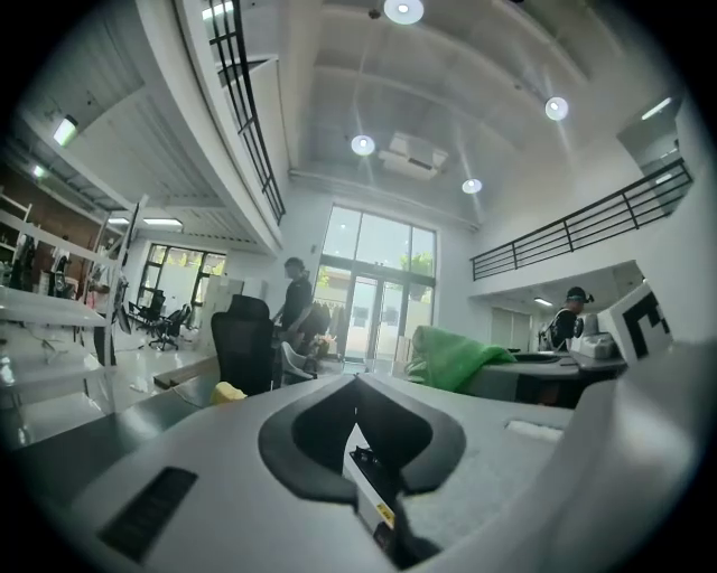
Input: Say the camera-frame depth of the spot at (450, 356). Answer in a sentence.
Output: By my estimate, the spot at (450, 356) is 0.4 ft from the camera.
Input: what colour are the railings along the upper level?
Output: the railings are black.
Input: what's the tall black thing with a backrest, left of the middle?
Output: it's an office chair.
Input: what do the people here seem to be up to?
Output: working in a workshop or office
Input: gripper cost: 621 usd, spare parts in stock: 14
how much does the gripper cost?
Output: 621 usd
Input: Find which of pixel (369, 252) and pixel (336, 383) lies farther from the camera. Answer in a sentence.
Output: Of pixel (369, 252) and pixel (336, 383), the more distant from the viewpoint is pixel (369, 252).
